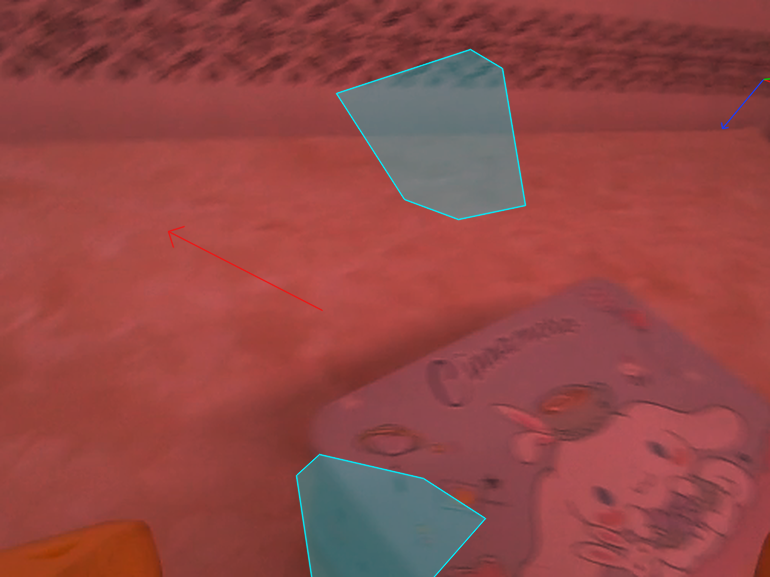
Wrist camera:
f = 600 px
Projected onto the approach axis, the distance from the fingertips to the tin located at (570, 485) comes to 9.6 centimetres.
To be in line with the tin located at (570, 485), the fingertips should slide 3.9 centimetres to the right.
